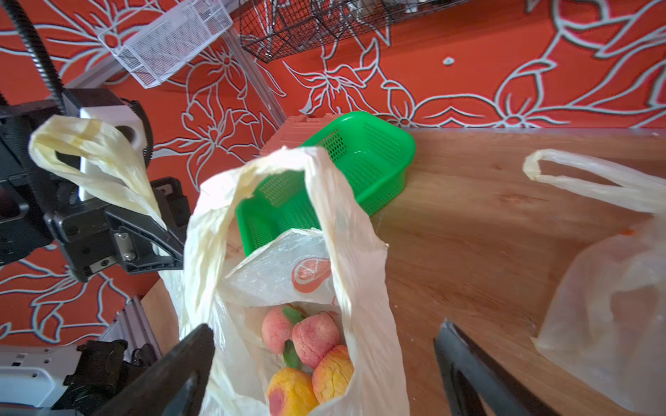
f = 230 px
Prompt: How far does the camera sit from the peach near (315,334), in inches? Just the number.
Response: 12.0

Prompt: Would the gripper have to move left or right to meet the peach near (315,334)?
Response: left

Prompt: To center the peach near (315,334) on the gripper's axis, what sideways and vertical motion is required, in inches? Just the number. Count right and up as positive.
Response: [-0.6, -7.5]

